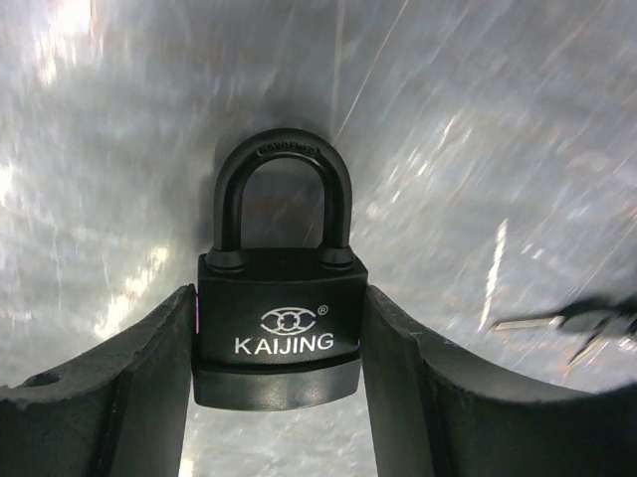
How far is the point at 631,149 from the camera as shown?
14.8 centimetres

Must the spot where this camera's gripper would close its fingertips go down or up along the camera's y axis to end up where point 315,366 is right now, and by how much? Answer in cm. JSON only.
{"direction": "down", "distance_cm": 2.1}

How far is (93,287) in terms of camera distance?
0.508 feet

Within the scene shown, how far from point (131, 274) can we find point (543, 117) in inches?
5.76

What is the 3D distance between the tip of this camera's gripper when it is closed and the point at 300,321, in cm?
2.1

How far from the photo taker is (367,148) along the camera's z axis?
13.2 centimetres

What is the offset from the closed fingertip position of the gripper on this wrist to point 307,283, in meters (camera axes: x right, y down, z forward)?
(0.010, -0.006, -0.021)

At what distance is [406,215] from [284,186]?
45 millimetres

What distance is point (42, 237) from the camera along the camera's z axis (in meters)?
0.136

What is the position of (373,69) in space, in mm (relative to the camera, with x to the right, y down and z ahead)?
(14, -45, 116)

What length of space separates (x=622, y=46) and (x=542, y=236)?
0.233 feet

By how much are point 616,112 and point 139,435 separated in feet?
0.514

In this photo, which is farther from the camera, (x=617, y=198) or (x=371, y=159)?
(x=617, y=198)

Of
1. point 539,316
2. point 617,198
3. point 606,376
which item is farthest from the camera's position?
point 606,376

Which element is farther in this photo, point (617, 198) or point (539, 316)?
point (539, 316)

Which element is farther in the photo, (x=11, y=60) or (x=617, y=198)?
(x=617, y=198)

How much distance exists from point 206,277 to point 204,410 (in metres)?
0.138

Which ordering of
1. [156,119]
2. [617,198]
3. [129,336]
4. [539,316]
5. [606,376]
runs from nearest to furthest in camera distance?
[129,336], [156,119], [617,198], [539,316], [606,376]

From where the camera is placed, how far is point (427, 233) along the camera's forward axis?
16.1cm

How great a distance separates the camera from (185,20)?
0.100 m

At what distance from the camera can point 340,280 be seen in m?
0.131

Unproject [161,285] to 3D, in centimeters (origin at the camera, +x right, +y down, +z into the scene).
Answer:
(-6.0, 1.8, 16.0)

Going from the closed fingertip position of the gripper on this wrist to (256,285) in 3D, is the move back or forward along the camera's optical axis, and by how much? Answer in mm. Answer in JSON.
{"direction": "back", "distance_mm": 24}

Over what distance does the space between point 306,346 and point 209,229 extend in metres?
0.051

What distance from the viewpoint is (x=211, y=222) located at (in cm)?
14.3

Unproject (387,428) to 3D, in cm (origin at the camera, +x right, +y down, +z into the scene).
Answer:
(1.6, 4.6, 10.4)

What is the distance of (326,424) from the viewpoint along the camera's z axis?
26.2cm
